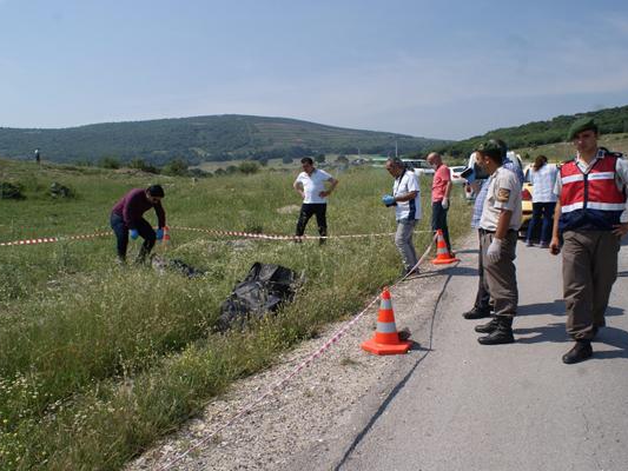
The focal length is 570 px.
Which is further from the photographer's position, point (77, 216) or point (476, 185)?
point (77, 216)

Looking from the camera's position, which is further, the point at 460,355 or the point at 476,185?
the point at 476,185

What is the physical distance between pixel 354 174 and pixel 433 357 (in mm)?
26358

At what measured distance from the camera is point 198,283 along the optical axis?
6.88m

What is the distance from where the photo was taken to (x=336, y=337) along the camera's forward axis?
213 inches

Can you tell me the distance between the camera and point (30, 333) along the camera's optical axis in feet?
16.5

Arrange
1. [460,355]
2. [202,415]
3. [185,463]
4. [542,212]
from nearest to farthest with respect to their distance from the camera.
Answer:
[185,463] → [202,415] → [460,355] → [542,212]

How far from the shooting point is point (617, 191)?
4529 millimetres

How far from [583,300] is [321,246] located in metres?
5.56

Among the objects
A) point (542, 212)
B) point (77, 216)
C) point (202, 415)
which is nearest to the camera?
point (202, 415)

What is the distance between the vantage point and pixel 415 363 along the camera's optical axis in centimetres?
481

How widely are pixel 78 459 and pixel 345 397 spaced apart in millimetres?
1839

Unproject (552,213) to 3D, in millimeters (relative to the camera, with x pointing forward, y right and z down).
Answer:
(10337, 4350, -398)

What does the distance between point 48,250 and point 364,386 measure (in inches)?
385

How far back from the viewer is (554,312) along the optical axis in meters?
6.12

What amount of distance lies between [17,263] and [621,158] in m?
9.66

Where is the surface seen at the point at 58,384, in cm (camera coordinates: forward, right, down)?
(460, -204, 119)

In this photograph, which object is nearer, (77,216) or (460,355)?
(460,355)

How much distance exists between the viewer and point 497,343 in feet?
16.9

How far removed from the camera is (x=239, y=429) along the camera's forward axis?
3.87 m

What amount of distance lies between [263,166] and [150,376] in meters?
58.7

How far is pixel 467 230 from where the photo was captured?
13.4 meters

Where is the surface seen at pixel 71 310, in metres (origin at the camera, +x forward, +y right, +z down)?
(5.39, -2.27, 0.70)
